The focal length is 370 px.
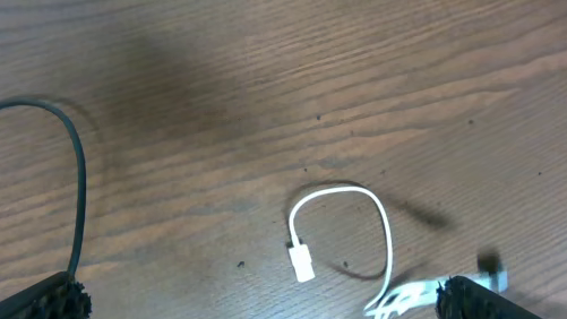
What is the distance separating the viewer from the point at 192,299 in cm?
26.0

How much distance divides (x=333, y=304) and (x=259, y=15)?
246mm

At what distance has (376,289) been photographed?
0.939ft

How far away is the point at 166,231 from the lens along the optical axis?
0.267 meters

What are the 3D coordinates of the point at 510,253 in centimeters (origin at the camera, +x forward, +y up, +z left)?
(31.4, -7.9, -19.0)

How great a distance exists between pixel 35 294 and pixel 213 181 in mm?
206

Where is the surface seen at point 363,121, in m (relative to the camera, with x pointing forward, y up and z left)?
(0.315, 0.032, -0.067)

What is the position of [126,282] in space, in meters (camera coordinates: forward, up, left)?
(0.255, -0.088, 0.113)

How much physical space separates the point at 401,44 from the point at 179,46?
0.196 metres

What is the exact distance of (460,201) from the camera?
315 millimetres

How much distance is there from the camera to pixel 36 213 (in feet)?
0.833

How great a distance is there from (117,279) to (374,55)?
27.7 centimetres

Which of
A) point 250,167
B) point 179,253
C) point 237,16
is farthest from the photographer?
point 237,16

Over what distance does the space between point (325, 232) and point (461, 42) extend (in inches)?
8.73

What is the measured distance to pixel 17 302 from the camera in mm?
72

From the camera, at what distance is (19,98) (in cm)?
26.8

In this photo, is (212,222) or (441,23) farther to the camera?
(441,23)

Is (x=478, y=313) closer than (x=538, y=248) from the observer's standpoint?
Yes

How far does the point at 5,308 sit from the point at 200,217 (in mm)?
205

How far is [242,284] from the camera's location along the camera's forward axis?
0.269m

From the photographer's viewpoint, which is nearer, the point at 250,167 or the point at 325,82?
the point at 250,167

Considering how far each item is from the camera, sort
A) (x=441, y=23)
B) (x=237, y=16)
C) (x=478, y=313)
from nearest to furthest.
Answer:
(x=478, y=313) < (x=237, y=16) < (x=441, y=23)

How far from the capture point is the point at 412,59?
33.8 centimetres
